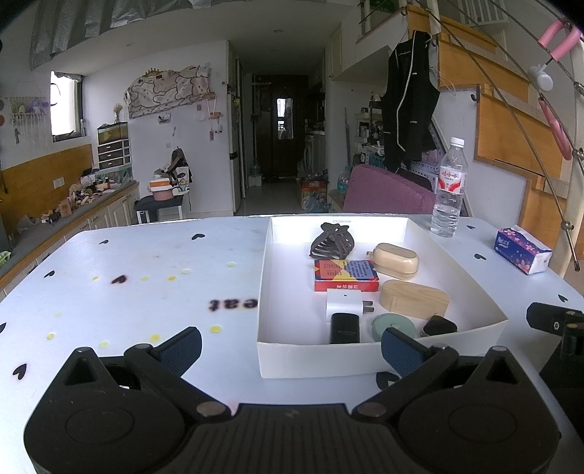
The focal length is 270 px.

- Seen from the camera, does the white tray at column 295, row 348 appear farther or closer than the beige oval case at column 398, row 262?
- Closer
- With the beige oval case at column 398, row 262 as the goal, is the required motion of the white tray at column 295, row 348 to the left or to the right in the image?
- Right
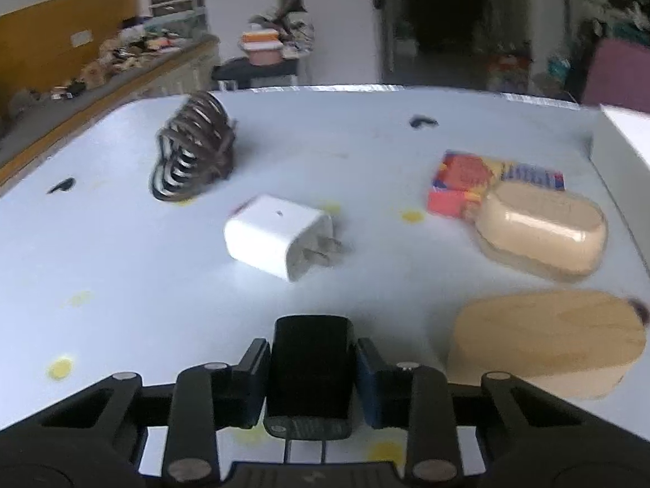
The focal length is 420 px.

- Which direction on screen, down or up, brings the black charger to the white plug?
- Up
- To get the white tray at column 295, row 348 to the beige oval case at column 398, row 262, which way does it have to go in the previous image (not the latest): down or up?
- Up
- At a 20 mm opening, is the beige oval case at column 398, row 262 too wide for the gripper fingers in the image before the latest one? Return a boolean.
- True
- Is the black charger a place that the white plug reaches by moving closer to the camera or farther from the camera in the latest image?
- Closer
